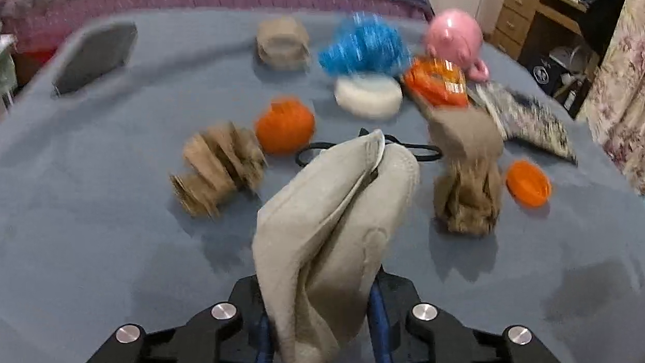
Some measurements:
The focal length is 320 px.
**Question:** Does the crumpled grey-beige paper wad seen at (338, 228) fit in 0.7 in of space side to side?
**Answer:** nope

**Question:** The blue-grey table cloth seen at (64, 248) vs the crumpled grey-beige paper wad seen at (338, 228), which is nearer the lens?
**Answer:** crumpled grey-beige paper wad

